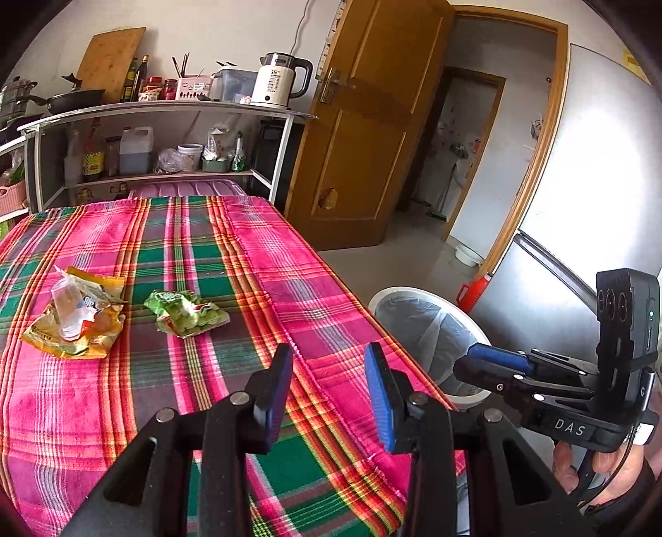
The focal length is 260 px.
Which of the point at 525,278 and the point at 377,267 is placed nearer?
the point at 525,278

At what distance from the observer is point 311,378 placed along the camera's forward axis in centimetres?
19.6

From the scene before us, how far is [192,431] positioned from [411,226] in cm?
269.3

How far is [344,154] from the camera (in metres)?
1.152

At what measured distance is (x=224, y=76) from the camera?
0.724 metres

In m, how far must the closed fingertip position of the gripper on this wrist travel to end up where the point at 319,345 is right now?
0.101

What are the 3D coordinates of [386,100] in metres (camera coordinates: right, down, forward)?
(0.307, -0.955, 1.048)

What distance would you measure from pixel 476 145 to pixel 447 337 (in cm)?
353.5

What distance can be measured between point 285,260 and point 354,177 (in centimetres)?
111.0

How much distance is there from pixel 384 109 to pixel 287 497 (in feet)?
4.810

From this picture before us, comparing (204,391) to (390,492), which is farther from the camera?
(204,391)

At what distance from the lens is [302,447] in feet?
0.480

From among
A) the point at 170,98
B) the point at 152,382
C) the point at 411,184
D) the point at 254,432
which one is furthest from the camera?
the point at 411,184

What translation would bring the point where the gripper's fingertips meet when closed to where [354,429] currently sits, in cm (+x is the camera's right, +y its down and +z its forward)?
(2.0, 7.2, 3.5)

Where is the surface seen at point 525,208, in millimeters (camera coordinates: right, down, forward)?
(960, -369, 919)

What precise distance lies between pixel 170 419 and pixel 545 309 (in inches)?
31.88

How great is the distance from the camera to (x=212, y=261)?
0.947 feet

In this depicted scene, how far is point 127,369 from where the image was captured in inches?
5.71

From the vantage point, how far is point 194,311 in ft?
0.600

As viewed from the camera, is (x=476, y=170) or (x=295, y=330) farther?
(x=476, y=170)

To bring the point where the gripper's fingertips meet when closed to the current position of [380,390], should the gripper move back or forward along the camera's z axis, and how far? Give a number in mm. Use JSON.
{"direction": "back", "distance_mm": 46}

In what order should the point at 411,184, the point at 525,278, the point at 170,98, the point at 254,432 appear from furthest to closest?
the point at 411,184, the point at 170,98, the point at 525,278, the point at 254,432

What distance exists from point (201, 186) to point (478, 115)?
10.601ft

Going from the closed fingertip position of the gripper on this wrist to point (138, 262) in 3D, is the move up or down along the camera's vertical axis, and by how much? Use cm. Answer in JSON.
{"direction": "up", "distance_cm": 6.1}

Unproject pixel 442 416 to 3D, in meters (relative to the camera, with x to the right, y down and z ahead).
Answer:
(0.036, 0.041, 0.065)

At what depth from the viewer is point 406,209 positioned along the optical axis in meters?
2.959

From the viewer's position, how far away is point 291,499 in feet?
0.371
